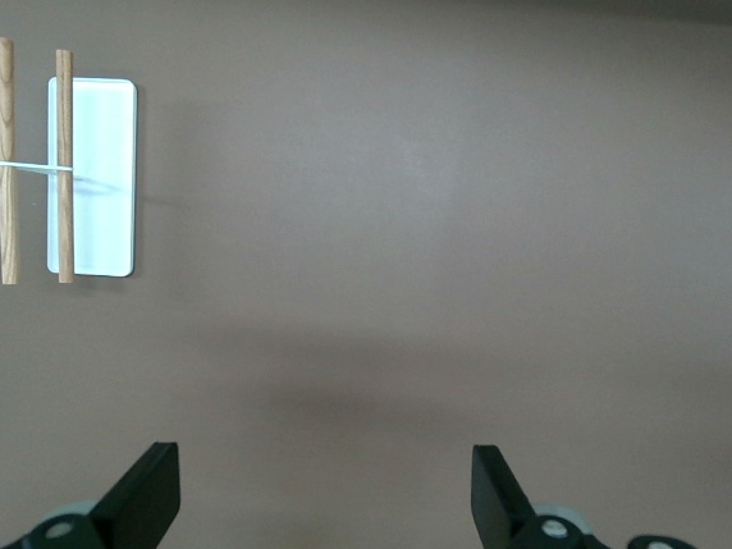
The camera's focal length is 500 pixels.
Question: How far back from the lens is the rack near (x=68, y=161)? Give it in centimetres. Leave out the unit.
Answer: 51.8

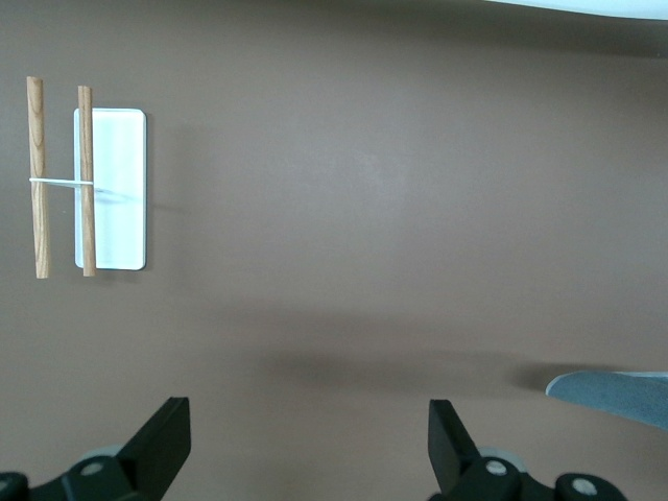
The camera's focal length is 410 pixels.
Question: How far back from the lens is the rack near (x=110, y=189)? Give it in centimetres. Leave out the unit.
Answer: 60.2

